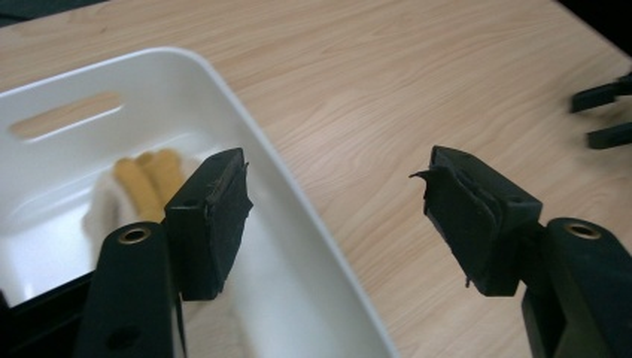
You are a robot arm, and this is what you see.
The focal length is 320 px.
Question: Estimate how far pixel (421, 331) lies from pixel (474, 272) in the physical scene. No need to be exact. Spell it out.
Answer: twenty centimetres

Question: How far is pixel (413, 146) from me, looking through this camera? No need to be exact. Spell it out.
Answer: thirty-three centimetres

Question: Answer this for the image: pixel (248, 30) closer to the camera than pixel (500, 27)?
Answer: yes

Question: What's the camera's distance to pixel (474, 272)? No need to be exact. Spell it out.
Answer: eight centimetres

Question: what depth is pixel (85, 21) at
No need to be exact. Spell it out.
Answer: thirty-six centimetres

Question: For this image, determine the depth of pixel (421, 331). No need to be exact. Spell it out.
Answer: twenty-five centimetres

